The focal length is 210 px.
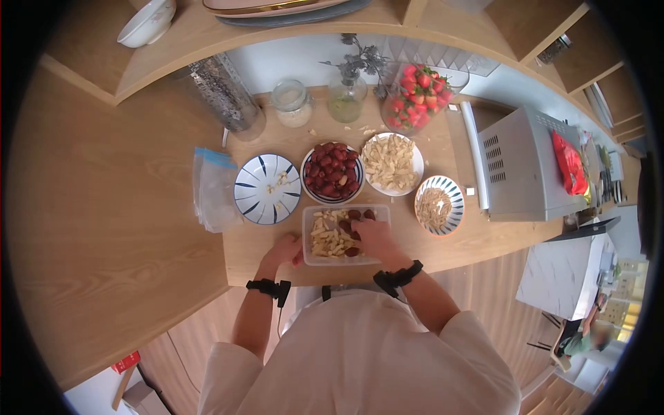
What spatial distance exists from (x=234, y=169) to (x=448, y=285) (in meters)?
1.665

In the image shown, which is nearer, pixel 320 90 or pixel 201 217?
pixel 201 217

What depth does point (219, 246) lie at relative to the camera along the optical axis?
1.884ft

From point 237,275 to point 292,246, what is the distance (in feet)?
0.768

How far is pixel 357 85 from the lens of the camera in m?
0.478

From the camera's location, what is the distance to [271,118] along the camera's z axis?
61.8 centimetres

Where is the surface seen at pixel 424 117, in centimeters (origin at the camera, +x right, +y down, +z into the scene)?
(25.5, -24.3, 50.3)

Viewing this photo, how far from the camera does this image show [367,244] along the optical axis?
1.573 ft

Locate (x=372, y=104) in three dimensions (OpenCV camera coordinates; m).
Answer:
(0.130, -0.326, 0.611)

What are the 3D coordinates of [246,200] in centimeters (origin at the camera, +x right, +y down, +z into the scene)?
(-24.9, -2.1, 59.4)

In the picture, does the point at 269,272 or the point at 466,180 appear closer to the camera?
the point at 269,272

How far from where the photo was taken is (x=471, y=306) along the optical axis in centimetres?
138.7

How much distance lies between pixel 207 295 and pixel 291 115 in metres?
0.541

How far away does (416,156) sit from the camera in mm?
596

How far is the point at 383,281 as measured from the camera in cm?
43.8

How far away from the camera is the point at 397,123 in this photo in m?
0.578

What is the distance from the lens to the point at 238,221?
60.1 cm

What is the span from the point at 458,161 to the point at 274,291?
68.8 centimetres

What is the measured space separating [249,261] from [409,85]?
647mm

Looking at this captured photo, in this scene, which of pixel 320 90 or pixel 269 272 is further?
pixel 320 90

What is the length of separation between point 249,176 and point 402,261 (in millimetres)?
467
